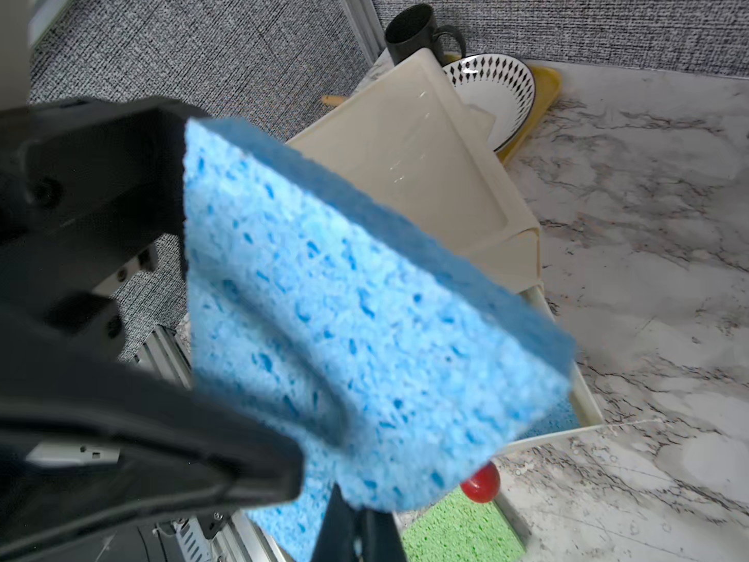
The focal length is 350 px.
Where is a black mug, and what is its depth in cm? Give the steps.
Position in the image: (414, 33)
Opposite edges: (387, 49), (452, 26)
Apparent span = √((452 - 387)² + (49 - 26)²) = 69 px
Real span ≈ 10.3 cm
Distance from the camera = focal length · real span / apparent span = 350 · 10.3 / 69 = 52.2 cm
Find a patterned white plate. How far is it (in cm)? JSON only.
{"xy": [492, 80], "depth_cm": 52.3}
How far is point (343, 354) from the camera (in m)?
0.071
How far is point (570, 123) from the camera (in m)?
0.468
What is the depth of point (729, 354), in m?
0.306
